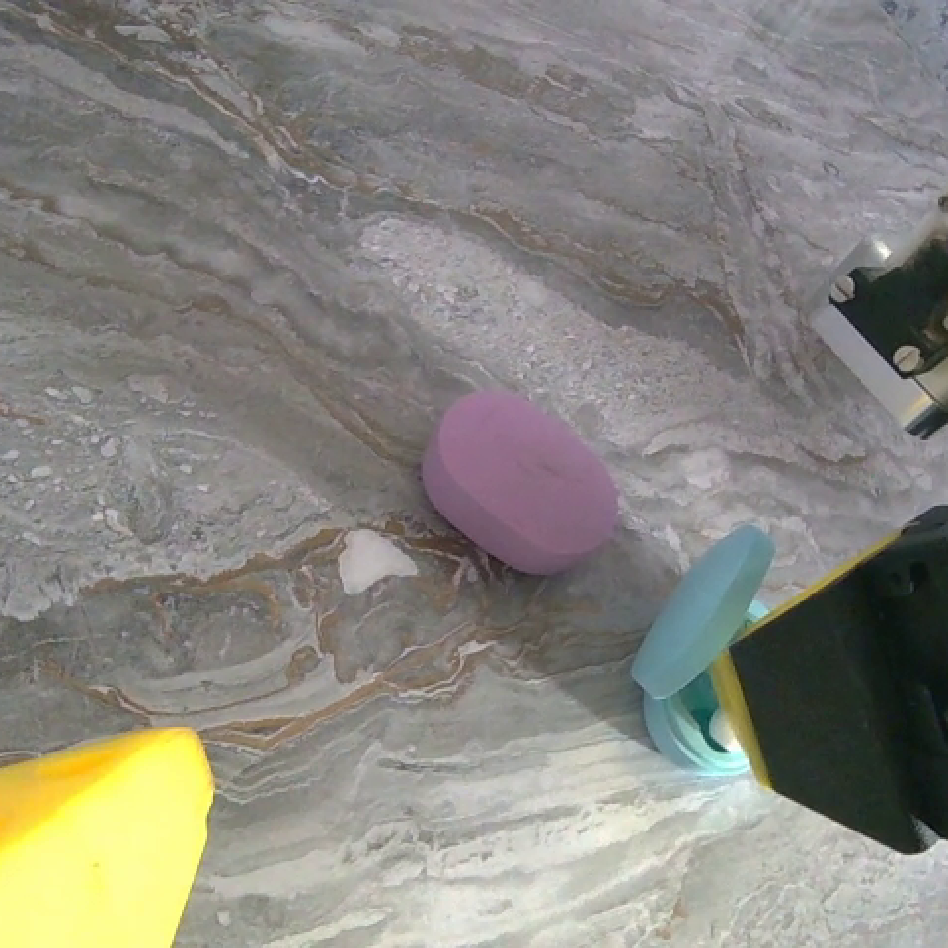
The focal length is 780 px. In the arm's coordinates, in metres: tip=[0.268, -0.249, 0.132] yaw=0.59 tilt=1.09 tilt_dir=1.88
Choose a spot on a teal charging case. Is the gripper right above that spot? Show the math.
Teal charging case: at (710, 611)
Spot straight below the gripper: (358, 864)
Offset right in the picture ≈ 0.069 m
Offset up in the picture ≈ 0.058 m
Picture right, in the arm's axes = (cos(yaw), sin(yaw)) = (cos(0.59), sin(0.59)) = (0.831, 0.556)
Picture up, in the arm's axes = (-sin(yaw), cos(yaw)) = (-0.556, 0.831)
Move = offset right · picture right + offset up · picture up = 0.069 · (0.831, 0.556) + 0.058 · (-0.556, 0.831) = (0.025, 0.087) m
Goal = tip + move = (0.268, -0.249) + (0.025, 0.087) = (0.293, -0.162) m
Distance to move = √(0.025² + 0.087²) = 0.091 m
Lined up (within 0.02 m)? 0.091 ≥ 0.02, so no
